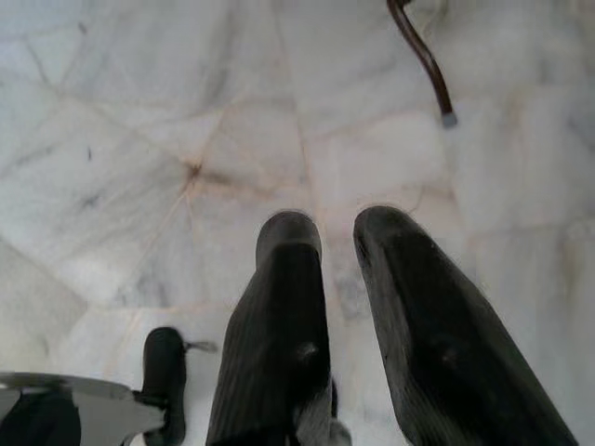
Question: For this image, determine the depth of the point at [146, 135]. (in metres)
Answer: 0.763 m, roughly.

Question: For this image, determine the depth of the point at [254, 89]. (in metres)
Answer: 0.775 m, roughly.

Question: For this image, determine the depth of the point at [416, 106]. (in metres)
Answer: 0.752 m, roughly.

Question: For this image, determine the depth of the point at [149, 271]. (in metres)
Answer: 0.687 m, roughly.

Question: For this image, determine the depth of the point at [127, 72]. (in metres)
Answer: 0.817 m, roughly.

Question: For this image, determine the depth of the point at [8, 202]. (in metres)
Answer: 0.744 m, roughly.

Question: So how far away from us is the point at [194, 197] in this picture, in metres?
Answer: 0.718 m, roughly.

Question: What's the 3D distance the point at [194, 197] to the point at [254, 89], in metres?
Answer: Looks like 0.258 m.

